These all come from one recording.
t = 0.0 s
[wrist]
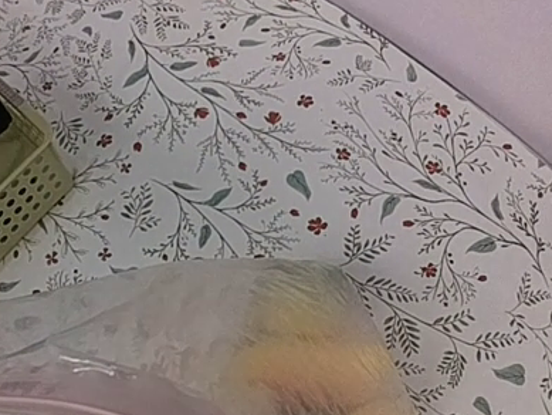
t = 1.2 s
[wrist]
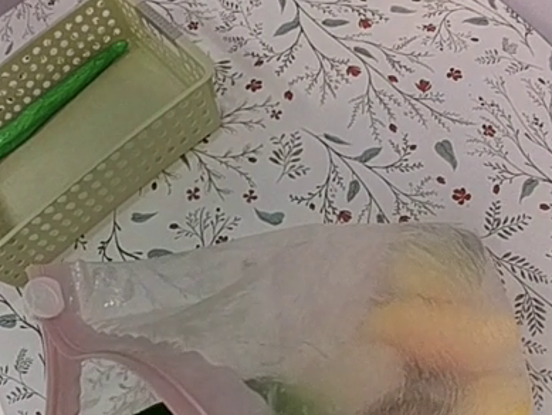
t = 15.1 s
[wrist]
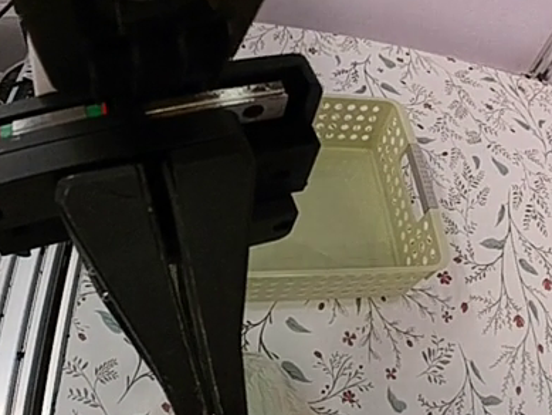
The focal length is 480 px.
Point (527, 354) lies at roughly 474 mm from the camera.
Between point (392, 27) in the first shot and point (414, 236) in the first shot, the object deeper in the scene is point (392, 27) in the first shot.
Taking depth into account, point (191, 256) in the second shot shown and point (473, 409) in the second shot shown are 276 mm apart.
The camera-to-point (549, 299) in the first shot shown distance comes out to 393 mm.
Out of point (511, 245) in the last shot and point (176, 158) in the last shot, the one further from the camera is point (511, 245) in the last shot.
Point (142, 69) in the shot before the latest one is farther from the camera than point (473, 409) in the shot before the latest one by 180 mm.
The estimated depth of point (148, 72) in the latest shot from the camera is 100 mm.
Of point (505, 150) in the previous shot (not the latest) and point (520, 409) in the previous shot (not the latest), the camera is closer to point (520, 409) in the previous shot (not the latest).
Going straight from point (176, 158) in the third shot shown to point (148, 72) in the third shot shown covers 21 mm.
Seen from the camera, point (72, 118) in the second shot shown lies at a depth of 508 mm.
